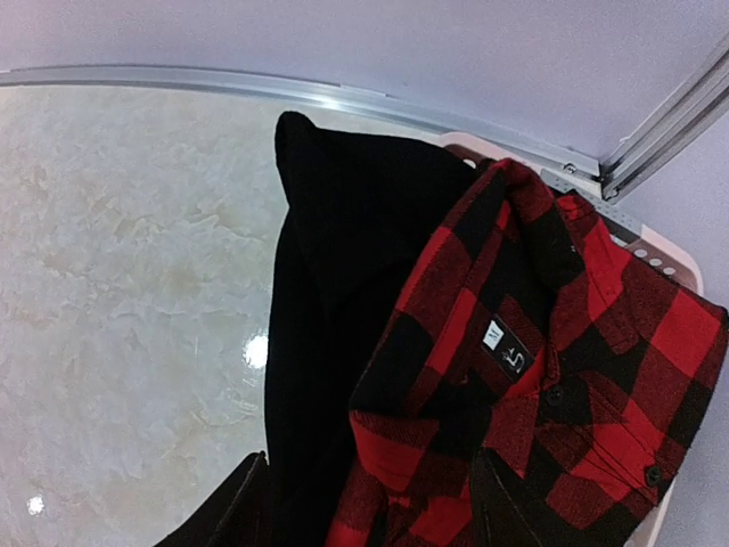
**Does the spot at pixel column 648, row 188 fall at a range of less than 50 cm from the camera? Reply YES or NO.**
YES

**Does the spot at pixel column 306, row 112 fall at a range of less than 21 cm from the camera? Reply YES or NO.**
NO

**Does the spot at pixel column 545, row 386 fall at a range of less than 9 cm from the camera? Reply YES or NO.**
NO

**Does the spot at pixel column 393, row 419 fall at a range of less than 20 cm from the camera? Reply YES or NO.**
YES

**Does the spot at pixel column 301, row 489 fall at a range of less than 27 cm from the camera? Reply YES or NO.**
YES

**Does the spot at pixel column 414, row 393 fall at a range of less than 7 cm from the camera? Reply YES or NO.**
NO

